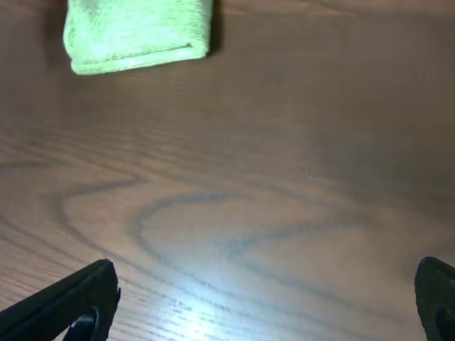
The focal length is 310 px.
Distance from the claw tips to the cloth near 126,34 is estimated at 282 mm.
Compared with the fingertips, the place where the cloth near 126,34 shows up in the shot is higher.
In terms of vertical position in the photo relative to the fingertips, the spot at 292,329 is further down.
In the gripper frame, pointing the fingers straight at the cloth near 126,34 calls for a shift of 129 mm to the left and 67 mm up.
